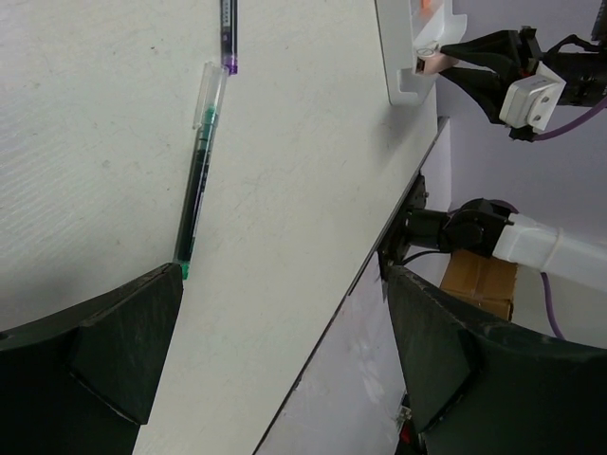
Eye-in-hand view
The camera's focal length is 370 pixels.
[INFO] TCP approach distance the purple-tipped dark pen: 172 millimeters
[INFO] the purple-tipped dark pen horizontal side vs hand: left
